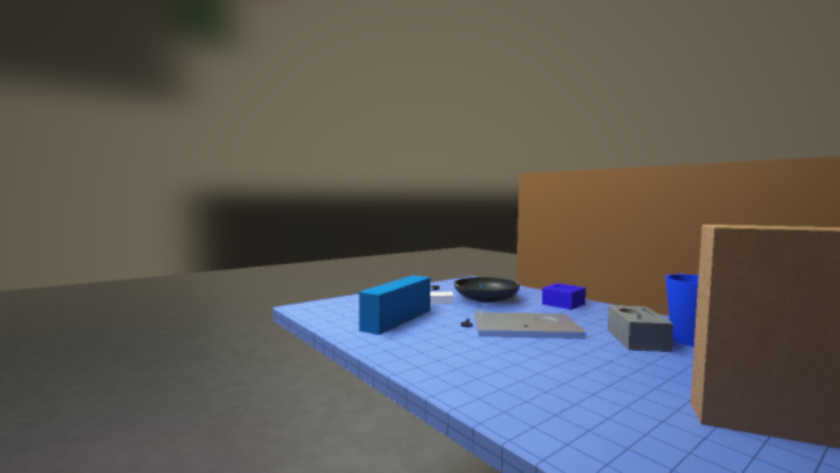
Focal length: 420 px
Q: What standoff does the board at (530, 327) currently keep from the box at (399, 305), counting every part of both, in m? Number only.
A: 0.095
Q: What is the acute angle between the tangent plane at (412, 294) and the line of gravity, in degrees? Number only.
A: 0
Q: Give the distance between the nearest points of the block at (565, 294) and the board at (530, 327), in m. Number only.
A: 0.076
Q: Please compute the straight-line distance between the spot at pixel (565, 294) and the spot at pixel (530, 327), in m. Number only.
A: 0.203
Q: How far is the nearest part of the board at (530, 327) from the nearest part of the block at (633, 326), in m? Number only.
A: 0.050
